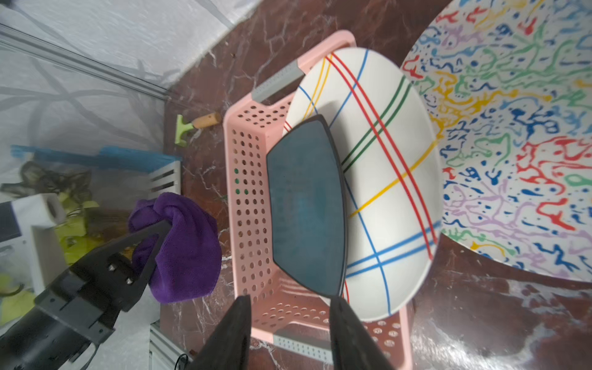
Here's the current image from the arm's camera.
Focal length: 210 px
Q1. Where in the image can you see the white plaid plate?
A1. (384, 161)

Q2. Can you see the purple cloth?
A2. yep

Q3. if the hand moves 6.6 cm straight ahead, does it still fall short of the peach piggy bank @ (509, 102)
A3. no peach piggy bank in view

Q4. The pink basket @ (247, 192), left of the hand or right of it?
A4. left

